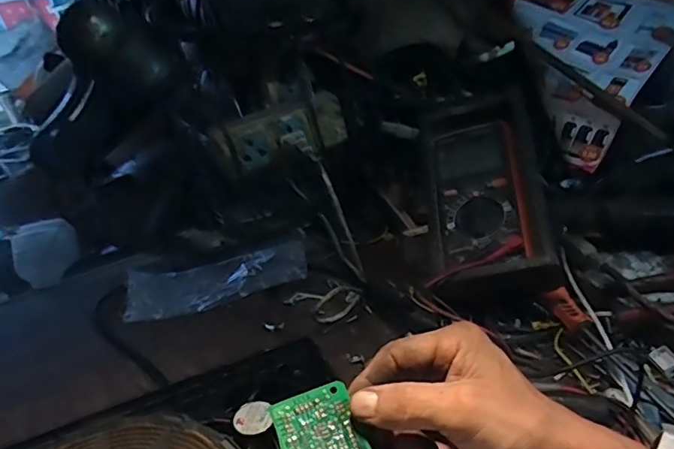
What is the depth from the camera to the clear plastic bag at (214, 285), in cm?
55.1
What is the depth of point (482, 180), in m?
0.502
